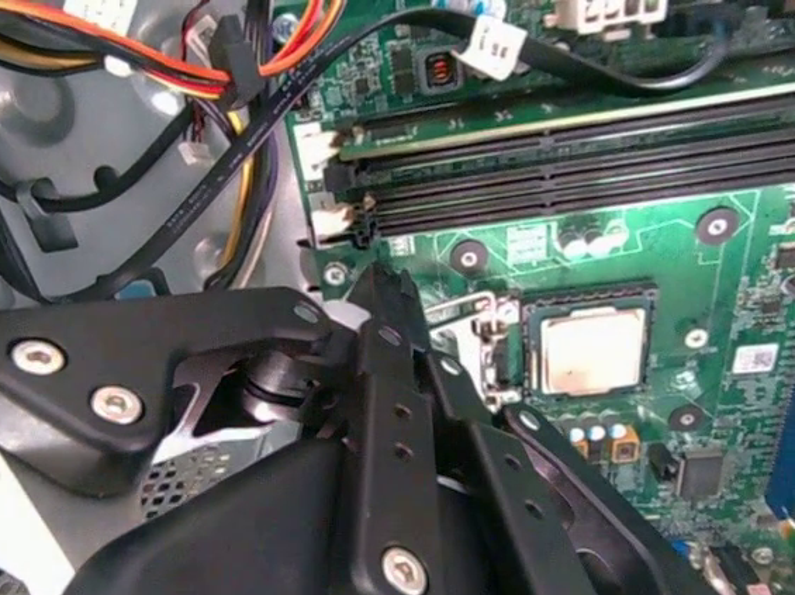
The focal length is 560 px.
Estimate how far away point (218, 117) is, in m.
0.15
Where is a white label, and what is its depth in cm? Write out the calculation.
Location: (495, 41)
Edge pixels: (472, 38), (518, 58)
Size in the image = sqrt((518 - 472)^2 + (58 - 38)^2) = 50 px
Real size ≈ 1.3 cm
Distance = focal length * real size / size in the image = 560 * 1.3 / 50 = 14.6 cm
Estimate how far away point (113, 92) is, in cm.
17.3
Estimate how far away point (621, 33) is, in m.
0.13
